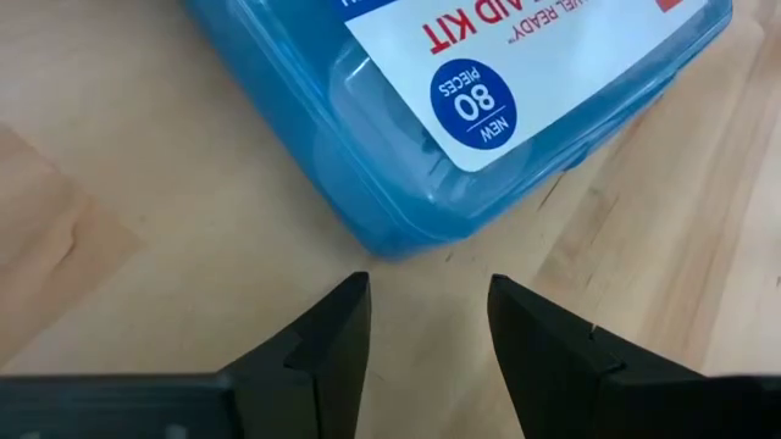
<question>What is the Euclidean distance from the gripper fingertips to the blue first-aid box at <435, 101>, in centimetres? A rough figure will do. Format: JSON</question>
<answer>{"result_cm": 5}</answer>
